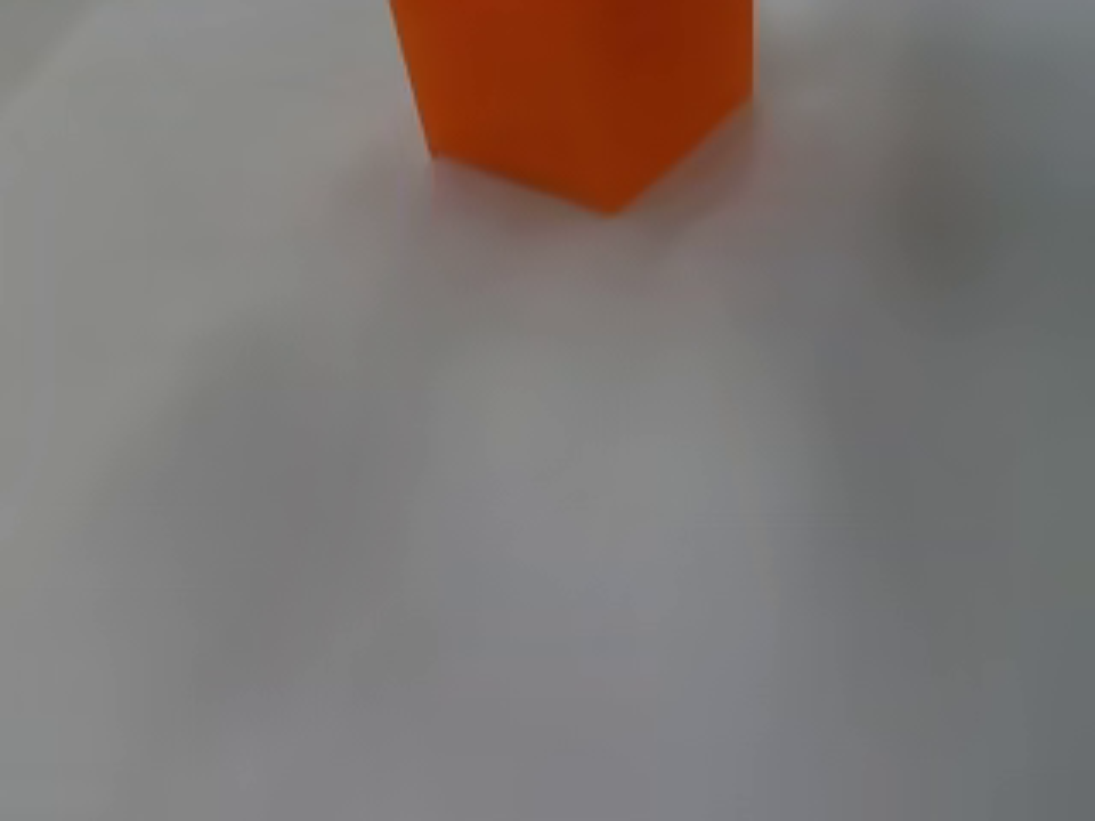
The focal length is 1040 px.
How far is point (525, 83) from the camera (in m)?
0.153
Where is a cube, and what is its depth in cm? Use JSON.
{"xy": [576, 97], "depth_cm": 14.9}
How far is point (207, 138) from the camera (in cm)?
19.2
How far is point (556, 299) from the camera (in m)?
0.150
